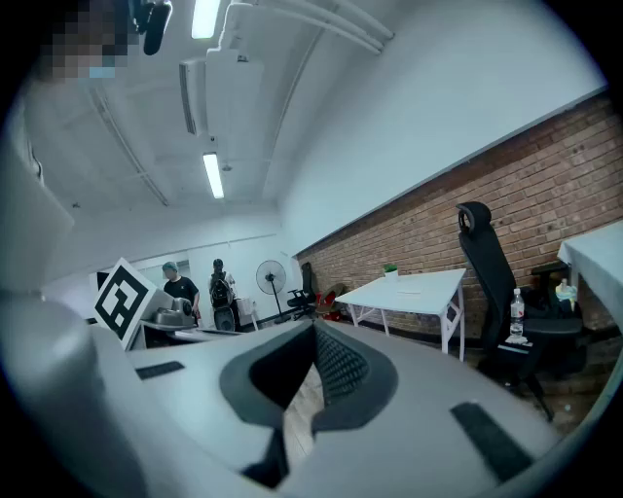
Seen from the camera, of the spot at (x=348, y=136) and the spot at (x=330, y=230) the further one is the spot at (x=330, y=230).
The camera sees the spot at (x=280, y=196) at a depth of 376 centimetres.
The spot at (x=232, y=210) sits 362 centimetres from the camera.
